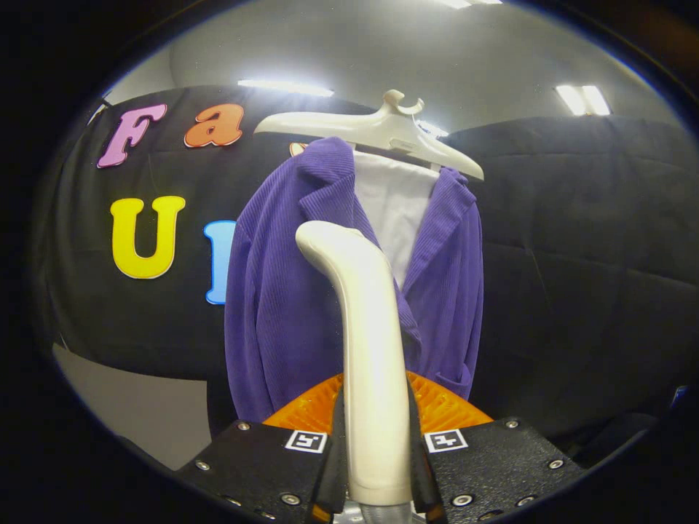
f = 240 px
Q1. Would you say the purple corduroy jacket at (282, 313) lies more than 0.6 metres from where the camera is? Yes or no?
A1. no

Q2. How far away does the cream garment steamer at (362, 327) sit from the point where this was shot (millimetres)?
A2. It's roughly 113 millimetres from the lens.

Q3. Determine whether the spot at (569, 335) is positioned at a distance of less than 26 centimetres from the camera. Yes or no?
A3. no

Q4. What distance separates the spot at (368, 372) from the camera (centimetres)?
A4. It's 9.7 centimetres away.

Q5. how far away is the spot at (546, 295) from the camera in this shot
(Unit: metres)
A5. Close to 0.493 metres.

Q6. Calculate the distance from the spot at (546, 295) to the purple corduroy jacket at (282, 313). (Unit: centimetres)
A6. Estimated: 68.7 centimetres.

